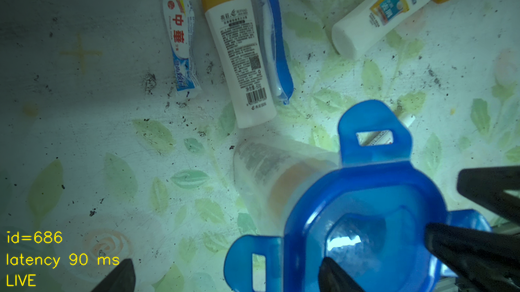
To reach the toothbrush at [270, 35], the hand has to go right.
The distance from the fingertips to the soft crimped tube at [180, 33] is 0.172 meters.
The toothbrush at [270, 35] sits 0.206 meters from the camera.
